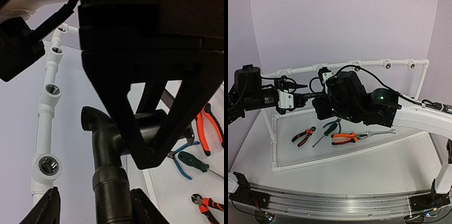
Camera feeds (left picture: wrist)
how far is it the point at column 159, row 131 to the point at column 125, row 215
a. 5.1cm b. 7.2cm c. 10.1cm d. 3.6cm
a.

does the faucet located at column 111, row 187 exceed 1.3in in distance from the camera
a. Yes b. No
a.

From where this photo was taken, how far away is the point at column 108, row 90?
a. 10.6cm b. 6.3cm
b.

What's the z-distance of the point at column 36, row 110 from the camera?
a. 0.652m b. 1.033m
a.

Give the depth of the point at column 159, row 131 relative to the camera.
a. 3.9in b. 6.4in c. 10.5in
a.

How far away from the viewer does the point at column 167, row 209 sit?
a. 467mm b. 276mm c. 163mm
a.

